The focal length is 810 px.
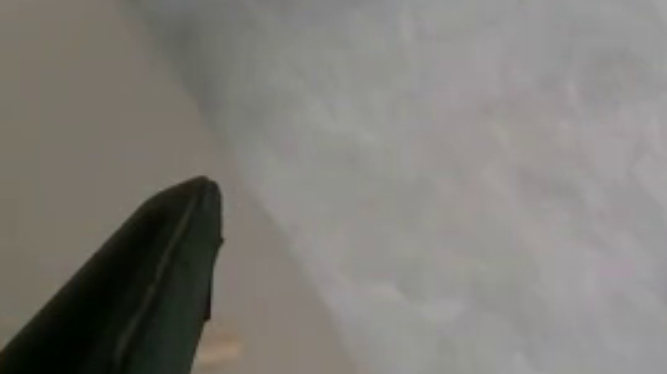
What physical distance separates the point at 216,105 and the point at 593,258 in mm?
387

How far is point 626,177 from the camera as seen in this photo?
0.740 metres

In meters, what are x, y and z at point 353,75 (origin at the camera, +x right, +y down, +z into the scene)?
(0.022, -0.107, 0.798)

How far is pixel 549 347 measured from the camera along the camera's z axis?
71.8 centimetres

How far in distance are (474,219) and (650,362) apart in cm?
21.0

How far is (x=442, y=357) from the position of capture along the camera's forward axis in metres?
0.734

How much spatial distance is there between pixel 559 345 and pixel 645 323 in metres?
0.084

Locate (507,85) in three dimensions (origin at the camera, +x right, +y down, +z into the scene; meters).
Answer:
(0.168, -0.098, 0.775)

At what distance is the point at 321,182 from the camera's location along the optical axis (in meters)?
0.781

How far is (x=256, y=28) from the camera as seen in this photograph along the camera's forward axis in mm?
820

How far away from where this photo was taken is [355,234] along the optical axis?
766mm

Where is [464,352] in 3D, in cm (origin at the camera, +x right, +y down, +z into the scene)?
(12.1, 15.2, 73.0)

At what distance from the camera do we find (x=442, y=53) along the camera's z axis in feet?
2.594

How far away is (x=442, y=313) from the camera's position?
0.739 meters

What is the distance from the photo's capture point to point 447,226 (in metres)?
0.753
